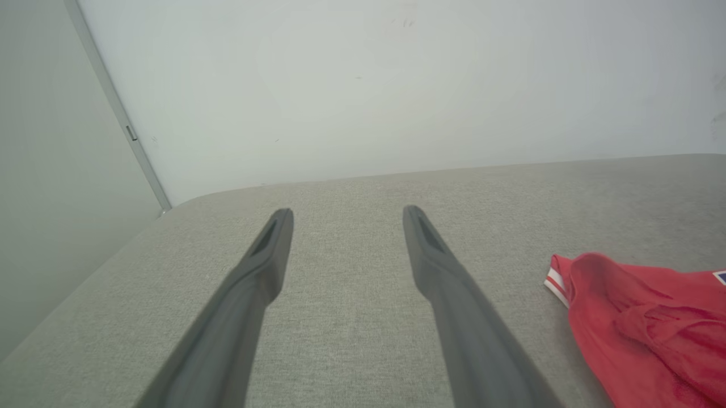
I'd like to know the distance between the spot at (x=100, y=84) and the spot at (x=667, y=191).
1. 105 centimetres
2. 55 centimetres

1

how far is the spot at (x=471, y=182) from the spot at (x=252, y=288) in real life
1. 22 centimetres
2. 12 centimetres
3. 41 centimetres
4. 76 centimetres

3

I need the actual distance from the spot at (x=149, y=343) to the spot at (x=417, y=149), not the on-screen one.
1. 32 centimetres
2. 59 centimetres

2

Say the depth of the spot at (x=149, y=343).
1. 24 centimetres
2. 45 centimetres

1

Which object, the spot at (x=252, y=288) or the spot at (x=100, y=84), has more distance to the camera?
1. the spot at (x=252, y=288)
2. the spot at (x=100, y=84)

2

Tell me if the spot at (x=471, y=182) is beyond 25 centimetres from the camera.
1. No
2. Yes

2

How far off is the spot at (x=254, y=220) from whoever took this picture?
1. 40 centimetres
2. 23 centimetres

1

